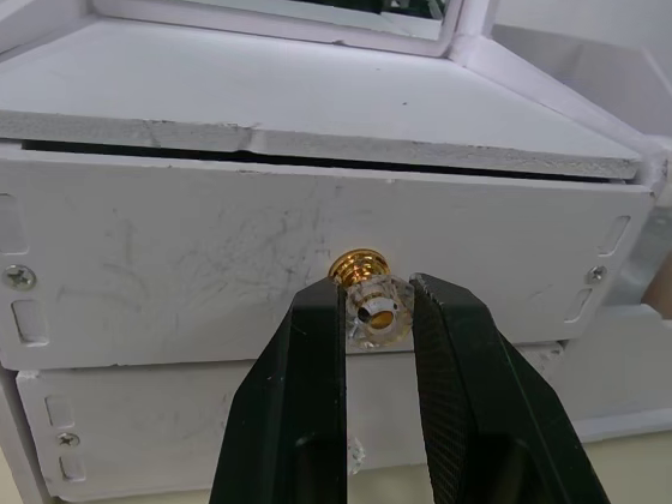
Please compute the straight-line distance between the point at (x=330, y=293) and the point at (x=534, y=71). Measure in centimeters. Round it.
12 cm
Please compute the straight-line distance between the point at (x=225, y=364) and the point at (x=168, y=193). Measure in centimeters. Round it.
5 cm
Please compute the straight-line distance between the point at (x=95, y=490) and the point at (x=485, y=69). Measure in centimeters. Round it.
19 cm
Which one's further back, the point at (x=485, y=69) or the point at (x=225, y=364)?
the point at (x=485, y=69)
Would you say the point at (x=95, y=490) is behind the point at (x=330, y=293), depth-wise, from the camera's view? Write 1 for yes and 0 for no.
1
